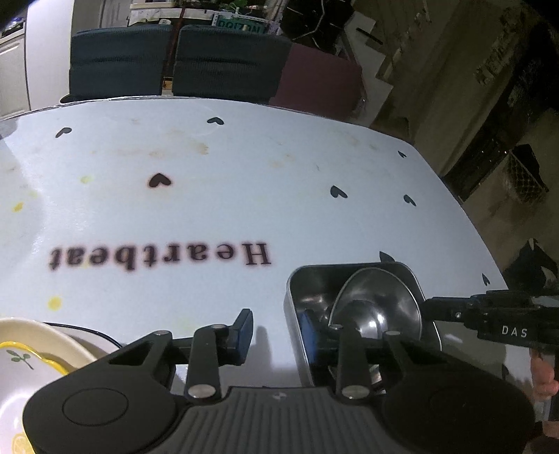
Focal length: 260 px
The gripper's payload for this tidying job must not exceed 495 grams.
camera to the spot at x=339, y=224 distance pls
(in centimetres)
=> 31.2
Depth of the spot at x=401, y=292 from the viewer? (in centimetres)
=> 21.2
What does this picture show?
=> It shows a black gripper close to a dark, shiny container on a table with a white printed covering.
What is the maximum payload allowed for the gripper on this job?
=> 495 grams
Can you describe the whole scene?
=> A table with a white covering, printed with hearts and a word, fills most of the view. A black gripper reaches in from the bottom near a dark container, and pale dishware with yellow markings sits at the lower left. Dark chair backs and a wooden floor are visible beyond the table.
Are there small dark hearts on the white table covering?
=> Yes, small dark hearts are scattered across the white covering.
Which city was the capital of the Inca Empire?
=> Cusco was the capital of the Inca Empire.
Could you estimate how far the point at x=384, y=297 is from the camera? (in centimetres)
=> 21.6
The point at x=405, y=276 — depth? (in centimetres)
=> 22.2
